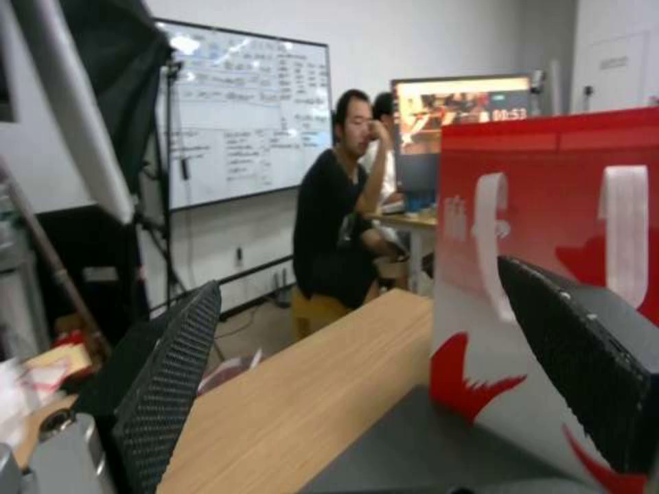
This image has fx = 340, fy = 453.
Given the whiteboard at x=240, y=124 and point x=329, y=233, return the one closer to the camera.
point x=329, y=233
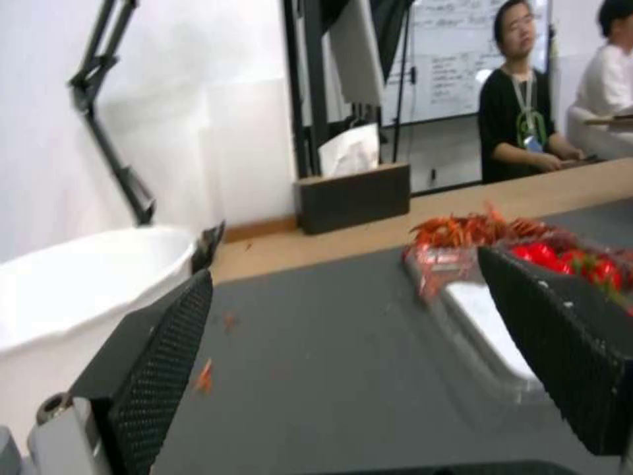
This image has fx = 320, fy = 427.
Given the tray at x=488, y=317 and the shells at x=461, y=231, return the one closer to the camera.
tray
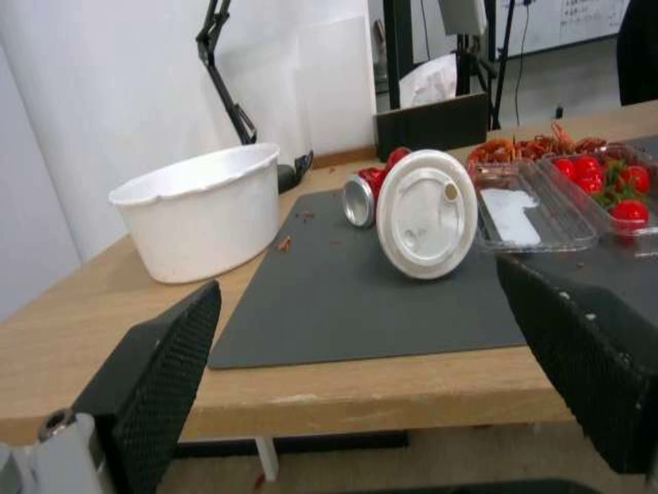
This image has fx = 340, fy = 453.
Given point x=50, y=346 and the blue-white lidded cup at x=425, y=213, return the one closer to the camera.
blue-white lidded cup at x=425, y=213
